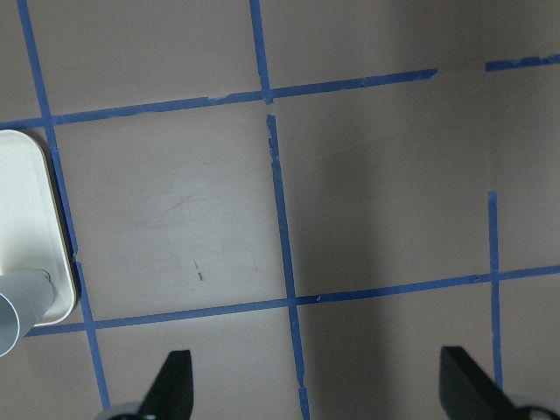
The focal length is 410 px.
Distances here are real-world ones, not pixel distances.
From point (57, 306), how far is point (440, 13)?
538 millimetres

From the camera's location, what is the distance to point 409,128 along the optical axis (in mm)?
449

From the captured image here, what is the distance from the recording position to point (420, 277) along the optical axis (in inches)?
18.87

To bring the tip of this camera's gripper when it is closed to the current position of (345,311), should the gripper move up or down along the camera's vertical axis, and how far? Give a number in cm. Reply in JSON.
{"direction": "down", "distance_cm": 6.1}

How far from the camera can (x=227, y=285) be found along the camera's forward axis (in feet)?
1.563

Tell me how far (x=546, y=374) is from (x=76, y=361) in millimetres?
580

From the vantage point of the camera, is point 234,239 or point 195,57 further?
point 234,239

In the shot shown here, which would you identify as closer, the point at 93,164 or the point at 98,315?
the point at 93,164

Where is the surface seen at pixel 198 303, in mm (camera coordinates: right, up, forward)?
(-99, -108, 480)

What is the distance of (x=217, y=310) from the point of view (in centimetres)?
48.2

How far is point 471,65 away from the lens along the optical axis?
438 mm

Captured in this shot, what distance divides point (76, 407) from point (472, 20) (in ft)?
2.107

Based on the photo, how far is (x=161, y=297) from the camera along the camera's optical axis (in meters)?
0.478

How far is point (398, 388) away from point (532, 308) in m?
0.189

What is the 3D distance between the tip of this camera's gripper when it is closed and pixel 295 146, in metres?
0.317

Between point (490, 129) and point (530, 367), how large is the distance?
30.0cm

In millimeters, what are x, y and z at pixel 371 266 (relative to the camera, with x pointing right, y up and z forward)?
(104, -64, 476)

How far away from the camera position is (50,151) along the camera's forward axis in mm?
446

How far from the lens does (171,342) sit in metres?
0.487

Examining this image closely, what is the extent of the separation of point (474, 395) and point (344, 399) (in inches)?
16.81

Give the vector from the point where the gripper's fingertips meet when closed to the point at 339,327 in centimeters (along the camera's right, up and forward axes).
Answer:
(5.7, -8.2, 32.8)

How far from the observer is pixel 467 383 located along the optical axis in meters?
0.123

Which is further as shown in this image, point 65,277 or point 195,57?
point 65,277

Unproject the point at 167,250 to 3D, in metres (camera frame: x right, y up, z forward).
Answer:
(-0.132, -0.045, 0.468)

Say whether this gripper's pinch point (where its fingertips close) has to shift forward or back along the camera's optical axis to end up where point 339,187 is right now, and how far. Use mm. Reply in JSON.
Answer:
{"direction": "forward", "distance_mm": 299}
